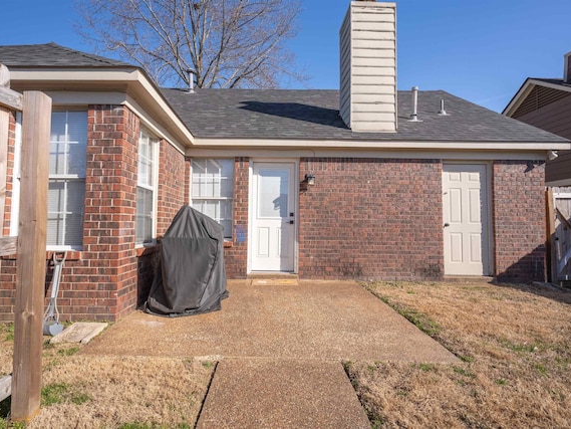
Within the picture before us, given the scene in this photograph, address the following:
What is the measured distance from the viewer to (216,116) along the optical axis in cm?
743

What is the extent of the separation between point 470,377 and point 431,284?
154 inches

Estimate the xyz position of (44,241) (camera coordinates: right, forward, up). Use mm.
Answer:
(-1471, 1984, -166)

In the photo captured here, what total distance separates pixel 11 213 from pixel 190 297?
7.51 ft

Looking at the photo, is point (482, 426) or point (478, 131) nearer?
point (482, 426)

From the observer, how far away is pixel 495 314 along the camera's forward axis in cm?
436

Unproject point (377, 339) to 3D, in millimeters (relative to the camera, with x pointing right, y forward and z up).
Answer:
(932, 3443, -1262)

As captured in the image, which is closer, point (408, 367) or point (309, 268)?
point (408, 367)

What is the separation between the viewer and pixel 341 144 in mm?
6507

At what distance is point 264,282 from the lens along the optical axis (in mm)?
6176

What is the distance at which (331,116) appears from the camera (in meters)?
7.91

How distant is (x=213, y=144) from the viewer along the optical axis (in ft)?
20.8

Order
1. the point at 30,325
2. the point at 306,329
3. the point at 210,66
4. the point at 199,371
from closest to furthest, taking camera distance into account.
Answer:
the point at 30,325
the point at 199,371
the point at 306,329
the point at 210,66

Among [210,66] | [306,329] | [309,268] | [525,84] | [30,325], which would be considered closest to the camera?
[30,325]

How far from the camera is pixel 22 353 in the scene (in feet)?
6.14

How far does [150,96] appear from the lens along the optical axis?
420 cm

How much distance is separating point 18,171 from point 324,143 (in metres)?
4.80

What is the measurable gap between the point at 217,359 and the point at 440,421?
1.72m

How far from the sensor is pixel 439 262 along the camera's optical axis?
21.8 feet

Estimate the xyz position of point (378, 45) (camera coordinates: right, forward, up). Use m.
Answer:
(2.00, 7.33, 3.64)

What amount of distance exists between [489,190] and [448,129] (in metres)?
1.49

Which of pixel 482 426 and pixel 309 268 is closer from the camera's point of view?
pixel 482 426

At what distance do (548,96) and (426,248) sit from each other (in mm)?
8671
